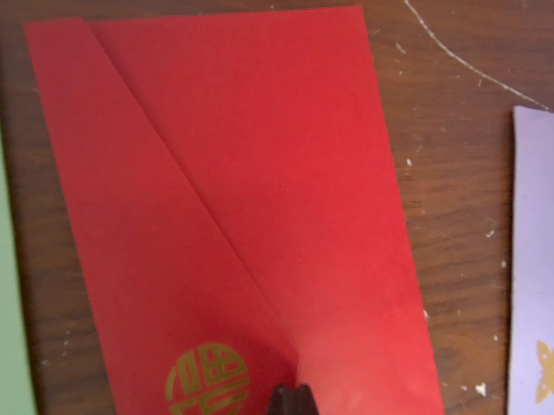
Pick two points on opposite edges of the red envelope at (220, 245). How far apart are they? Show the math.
Actual size ≈ 10.8 cm
Opposite edges: (84, 274), (402, 208)
Size in pixels = √((402 - 84)² + (274 - 208)²) = 325 px
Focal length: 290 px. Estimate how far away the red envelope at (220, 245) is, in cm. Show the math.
Distance = focal length · actual size / size in pixels = 290 · 10.8 / 325 = 9.6 cm
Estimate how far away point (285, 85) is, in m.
0.100
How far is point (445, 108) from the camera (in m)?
0.117
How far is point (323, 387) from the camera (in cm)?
9.7
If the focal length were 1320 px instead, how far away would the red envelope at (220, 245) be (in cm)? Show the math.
Distance = focal length · actual size / size in pixels = 1320 · 10.8 / 325 = 43.9 cm
